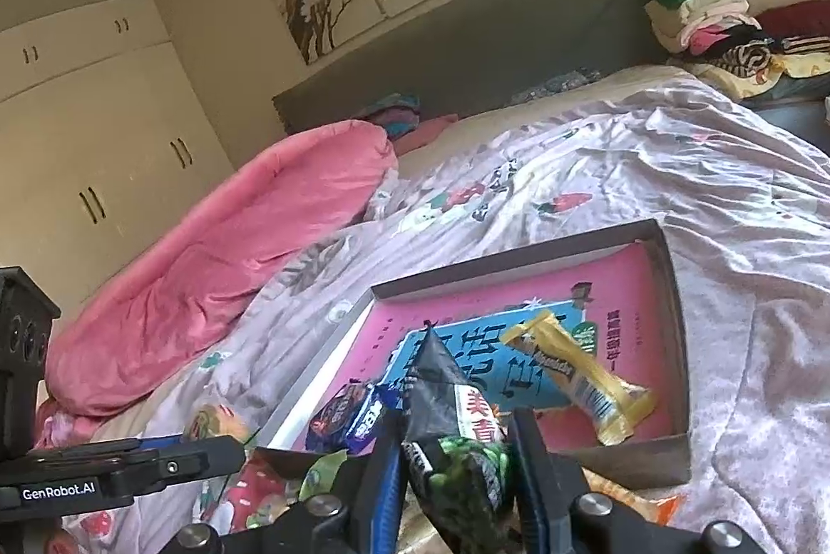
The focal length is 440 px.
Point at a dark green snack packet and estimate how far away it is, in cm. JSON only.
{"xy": [456, 448], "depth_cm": 9.8}
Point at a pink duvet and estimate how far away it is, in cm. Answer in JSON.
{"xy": [182, 293], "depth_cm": 72.4}
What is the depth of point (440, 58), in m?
1.968
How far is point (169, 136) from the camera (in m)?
2.311
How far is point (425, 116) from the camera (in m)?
2.137
